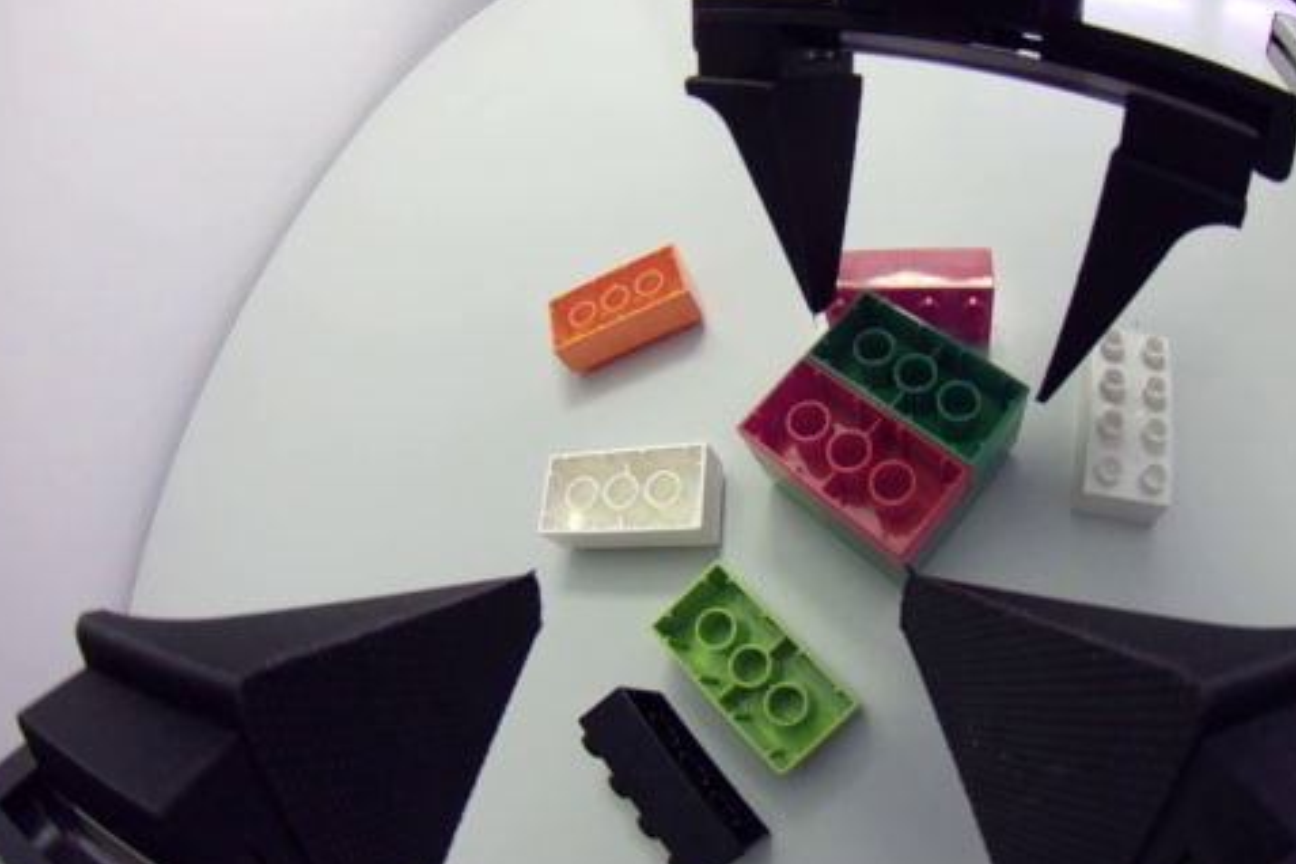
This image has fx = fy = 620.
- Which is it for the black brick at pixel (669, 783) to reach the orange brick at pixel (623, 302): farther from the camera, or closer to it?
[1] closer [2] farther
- 2
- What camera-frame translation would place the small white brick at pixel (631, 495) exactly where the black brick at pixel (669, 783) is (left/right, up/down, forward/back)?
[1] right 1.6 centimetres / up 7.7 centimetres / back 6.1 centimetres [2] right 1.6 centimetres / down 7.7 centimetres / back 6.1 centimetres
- 2
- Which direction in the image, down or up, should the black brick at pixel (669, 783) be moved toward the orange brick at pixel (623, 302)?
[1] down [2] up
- 2
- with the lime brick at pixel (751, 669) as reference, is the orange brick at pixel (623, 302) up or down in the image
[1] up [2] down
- 1
